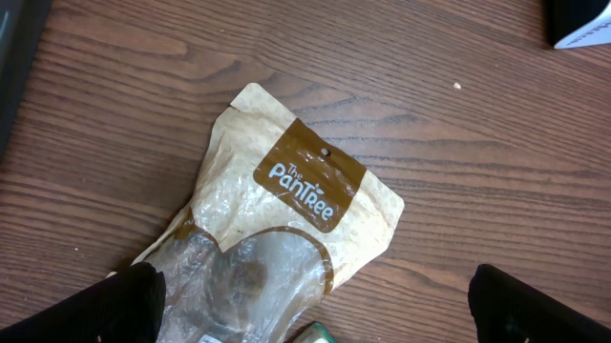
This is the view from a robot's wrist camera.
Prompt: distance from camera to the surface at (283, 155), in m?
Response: about 0.214 m

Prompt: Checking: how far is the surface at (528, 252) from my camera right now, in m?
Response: about 0.275 m

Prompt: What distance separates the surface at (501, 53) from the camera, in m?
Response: about 0.263 m

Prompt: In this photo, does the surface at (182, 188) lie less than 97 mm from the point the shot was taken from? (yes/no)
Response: no

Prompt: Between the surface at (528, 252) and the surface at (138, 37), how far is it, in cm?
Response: about 36.5 cm

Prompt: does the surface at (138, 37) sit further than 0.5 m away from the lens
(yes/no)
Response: no

